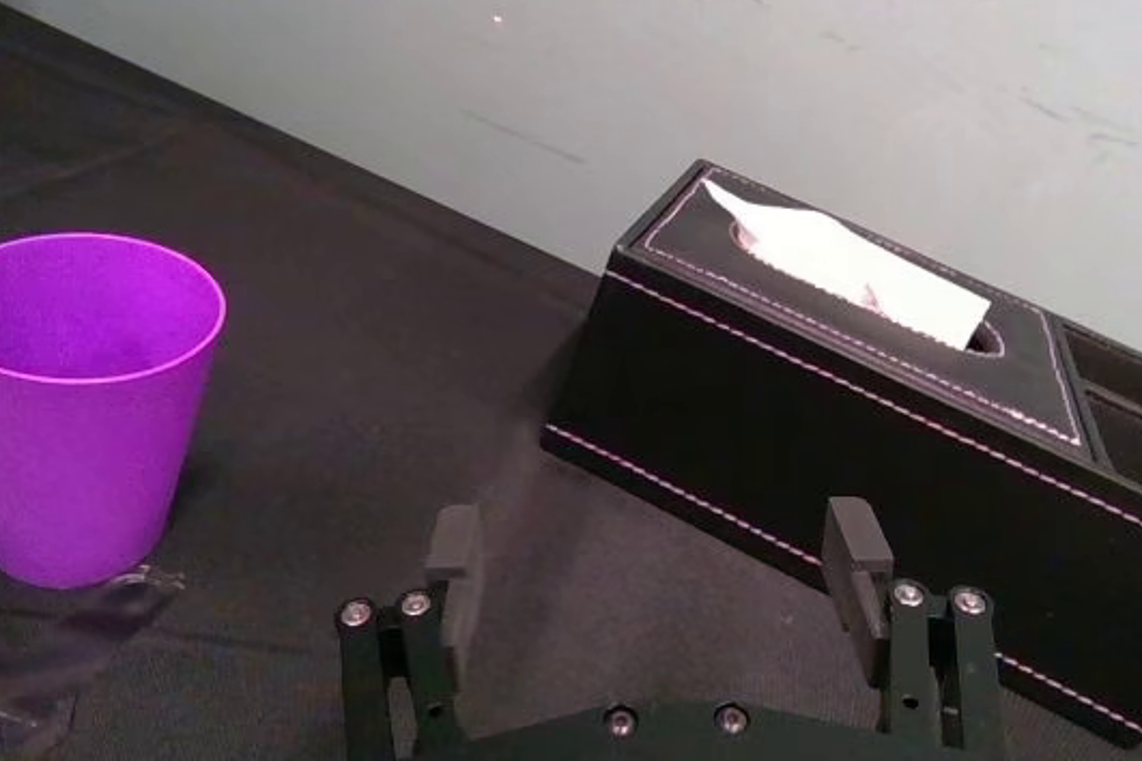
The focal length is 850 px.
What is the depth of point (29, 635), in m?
0.216
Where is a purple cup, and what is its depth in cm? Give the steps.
Position in the image: (72, 336)
Edge pixels: (56, 236), (141, 558)
Size in pixels = sqrt((141 - 56)^2 + (558 - 236)^2) = 333 px
True size: about 9.3 cm
Depth = focal length * true size / size in pixels = 850 * 9.3 / 333 = 23.7 cm
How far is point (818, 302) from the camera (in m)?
0.310
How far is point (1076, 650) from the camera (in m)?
0.296
